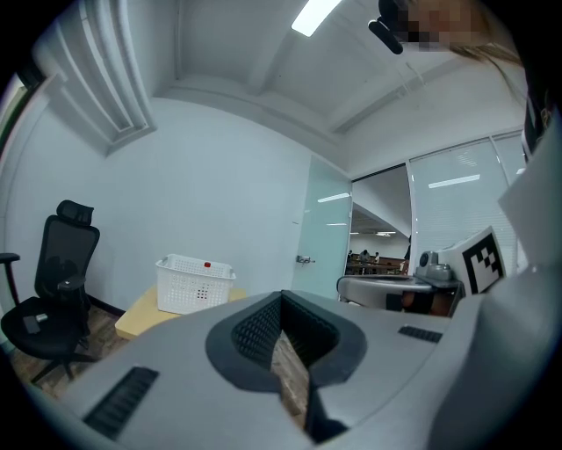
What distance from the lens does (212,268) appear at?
74.4 centimetres

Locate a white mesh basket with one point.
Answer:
(195,284)

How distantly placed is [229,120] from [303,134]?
1195 mm

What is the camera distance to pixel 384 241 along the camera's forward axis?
5725 millimetres

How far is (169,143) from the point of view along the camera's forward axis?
1009mm

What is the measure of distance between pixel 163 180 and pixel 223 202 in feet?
2.143

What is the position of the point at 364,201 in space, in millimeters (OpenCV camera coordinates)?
(1829, -516, 2602)

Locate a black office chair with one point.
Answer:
[48, 291]

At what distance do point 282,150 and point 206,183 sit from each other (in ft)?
3.336

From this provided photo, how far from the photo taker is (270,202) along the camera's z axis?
1.482 metres

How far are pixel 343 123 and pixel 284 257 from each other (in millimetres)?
2558

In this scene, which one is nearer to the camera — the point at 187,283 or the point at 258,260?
the point at 187,283

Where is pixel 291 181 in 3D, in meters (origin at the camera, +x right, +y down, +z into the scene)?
(0.132, -0.554, 1.624)

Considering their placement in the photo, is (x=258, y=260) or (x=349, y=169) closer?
(x=258, y=260)

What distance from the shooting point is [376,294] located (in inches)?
4.24

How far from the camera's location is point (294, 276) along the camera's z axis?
152.2 cm

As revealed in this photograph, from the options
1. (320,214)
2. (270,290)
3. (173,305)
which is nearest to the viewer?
(173,305)

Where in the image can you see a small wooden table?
(131, 317)

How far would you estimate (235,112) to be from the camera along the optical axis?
1.400m

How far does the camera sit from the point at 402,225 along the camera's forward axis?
3669 millimetres
